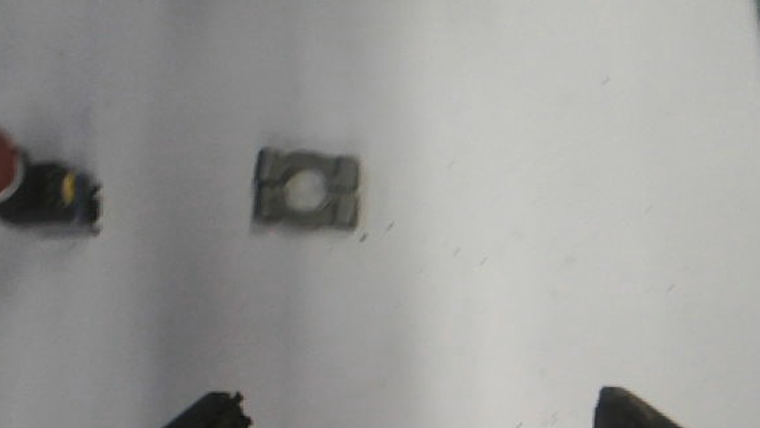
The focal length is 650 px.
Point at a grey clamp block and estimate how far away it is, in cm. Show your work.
Pixel: (336, 211)
Opposite edges: (255, 185), (356, 193)
Size in the image = √((356 − 255)² + (193 − 185)²) = 101 px
Real size ≈ 5.2 cm
Depth = focal length × real size / size in the image = 650 × 5.2 / 101 = 33.5 cm
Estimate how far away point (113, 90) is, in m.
0.357
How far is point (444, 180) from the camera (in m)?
0.333
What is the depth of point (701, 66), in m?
0.332
